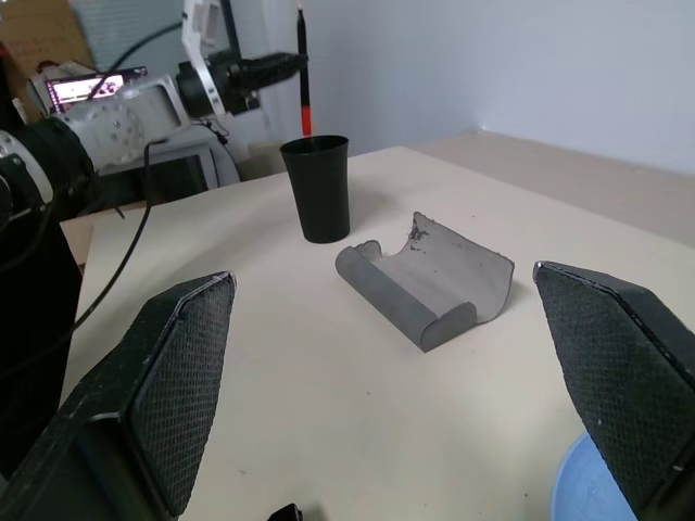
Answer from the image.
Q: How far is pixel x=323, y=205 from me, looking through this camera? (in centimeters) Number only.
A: 49.4
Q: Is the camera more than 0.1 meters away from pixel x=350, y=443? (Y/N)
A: Y.
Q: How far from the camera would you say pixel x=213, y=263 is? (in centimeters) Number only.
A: 51.3
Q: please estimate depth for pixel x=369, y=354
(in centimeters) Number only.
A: 34.4
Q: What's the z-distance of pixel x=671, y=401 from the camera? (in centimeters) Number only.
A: 6.0
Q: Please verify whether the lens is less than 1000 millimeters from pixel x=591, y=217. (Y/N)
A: Y.
